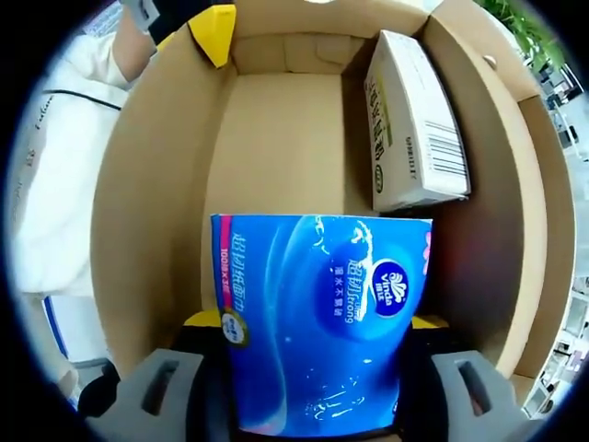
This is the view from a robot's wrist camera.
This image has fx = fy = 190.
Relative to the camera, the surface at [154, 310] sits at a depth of seventy-one millimetres.
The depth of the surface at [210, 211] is one hundred twenty-six millimetres.
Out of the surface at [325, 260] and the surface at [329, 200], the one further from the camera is the surface at [329, 200].
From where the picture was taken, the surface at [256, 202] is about one hundred twenty-seven millimetres away.
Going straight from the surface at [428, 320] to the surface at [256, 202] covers one hundred twenty-six millimetres.
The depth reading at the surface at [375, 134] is one hundred nineteen millimetres.
